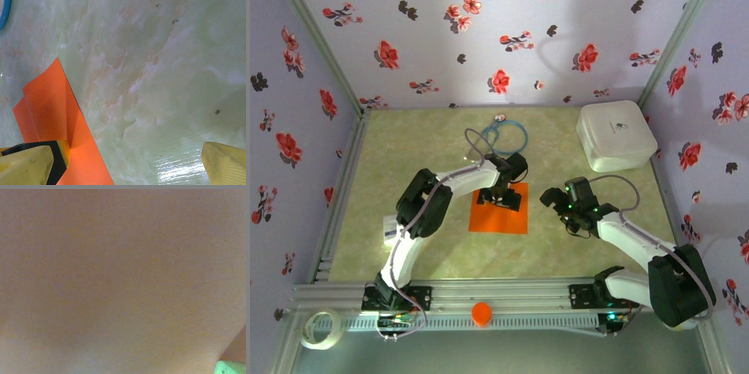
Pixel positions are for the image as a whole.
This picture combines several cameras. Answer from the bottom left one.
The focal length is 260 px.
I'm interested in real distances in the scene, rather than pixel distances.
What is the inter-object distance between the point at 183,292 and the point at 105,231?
3.0 cm

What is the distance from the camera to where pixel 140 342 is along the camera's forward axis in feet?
0.291

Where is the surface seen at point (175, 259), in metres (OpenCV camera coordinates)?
(0.015, -0.006, 0.077)

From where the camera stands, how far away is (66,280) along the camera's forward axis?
7.7 cm

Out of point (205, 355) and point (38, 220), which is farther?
point (205, 355)

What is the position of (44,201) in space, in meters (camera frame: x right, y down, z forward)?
(-0.020, -0.021, 0.066)

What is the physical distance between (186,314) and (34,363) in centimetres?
5.3

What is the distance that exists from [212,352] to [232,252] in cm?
3.5

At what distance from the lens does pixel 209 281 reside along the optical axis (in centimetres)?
8.1

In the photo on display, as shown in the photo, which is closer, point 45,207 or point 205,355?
point 45,207

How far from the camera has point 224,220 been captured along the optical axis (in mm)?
74

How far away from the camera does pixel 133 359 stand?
0.300 feet

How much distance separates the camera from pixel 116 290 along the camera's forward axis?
0.261 feet

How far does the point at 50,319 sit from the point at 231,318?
57 mm

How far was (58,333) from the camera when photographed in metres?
0.084

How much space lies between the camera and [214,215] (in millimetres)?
73
